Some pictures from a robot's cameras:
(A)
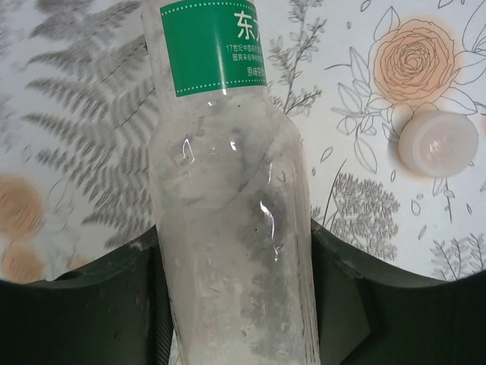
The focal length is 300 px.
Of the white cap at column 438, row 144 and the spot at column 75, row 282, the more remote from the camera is the white cap at column 438, row 144.
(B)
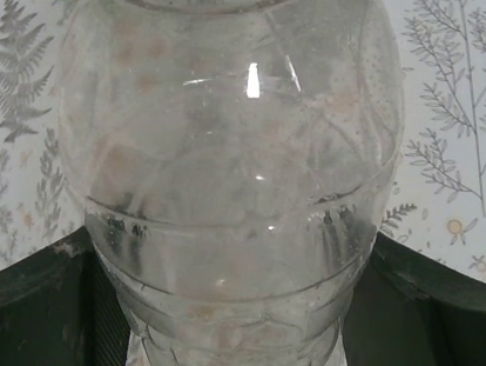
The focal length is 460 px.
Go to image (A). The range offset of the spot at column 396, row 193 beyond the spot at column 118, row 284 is 88 millimetres.
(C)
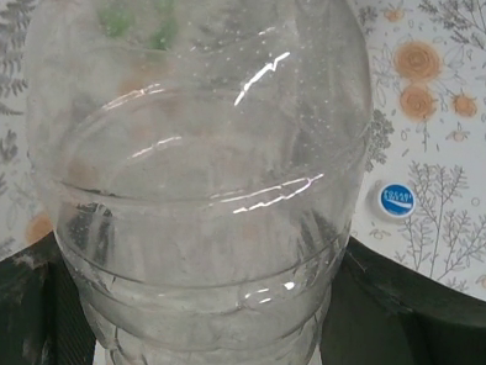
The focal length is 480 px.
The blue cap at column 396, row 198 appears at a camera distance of 380 millimetres.
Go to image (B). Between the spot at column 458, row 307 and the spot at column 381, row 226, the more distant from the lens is the spot at column 381, row 226.
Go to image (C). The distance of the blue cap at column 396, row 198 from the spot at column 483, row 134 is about 102 millimetres.
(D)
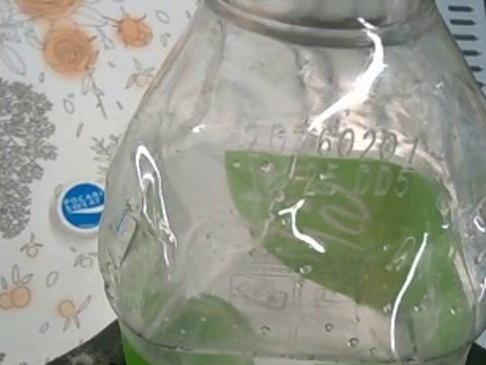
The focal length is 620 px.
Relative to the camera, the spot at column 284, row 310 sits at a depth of 73 millimetres.
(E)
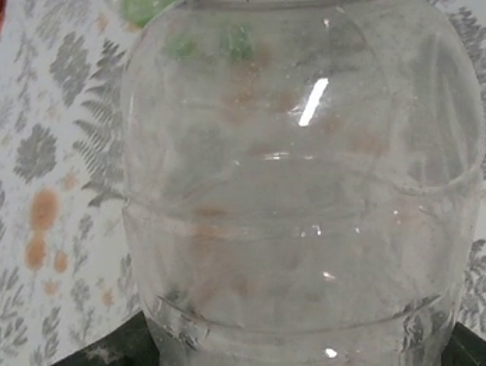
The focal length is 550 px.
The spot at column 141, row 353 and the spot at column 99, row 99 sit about 453 millimetres from each other.
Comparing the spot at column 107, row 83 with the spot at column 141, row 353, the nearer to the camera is the spot at column 141, row 353.
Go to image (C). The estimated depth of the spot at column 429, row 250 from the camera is 382 millimetres.
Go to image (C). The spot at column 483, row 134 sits 412 millimetres from the camera.
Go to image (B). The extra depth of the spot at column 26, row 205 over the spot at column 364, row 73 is 129 millimetres.
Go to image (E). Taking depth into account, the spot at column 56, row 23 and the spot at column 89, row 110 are 115 millimetres apart.
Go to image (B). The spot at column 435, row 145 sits 304 millimetres from the camera.
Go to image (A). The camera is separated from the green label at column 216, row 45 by 90 millimetres.
